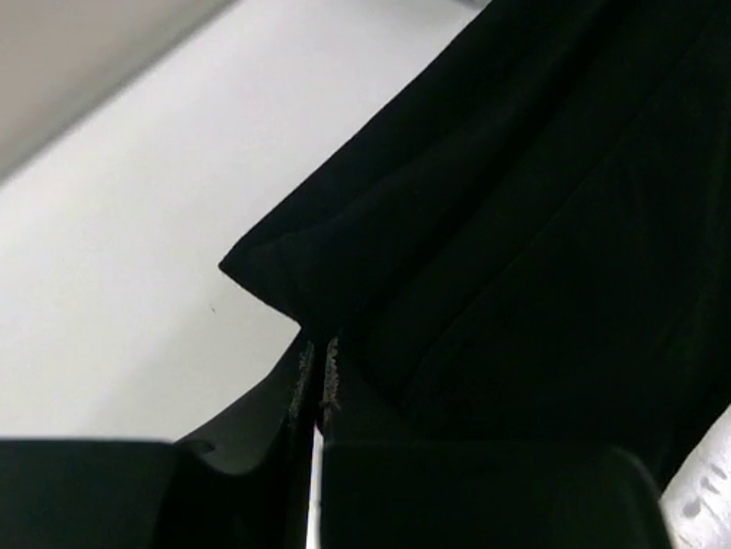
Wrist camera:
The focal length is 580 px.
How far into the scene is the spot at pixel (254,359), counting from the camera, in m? I'd estimate 0.519 meters.
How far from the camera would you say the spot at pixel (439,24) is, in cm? Roughly 70.3 centimeters from the viewpoint.
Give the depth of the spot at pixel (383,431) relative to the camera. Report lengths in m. Looks like 0.083 meters.
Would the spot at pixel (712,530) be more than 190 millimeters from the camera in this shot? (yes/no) yes
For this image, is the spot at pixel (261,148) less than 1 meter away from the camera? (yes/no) yes
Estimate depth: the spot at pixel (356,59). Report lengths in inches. Estimated at 26.8 inches.
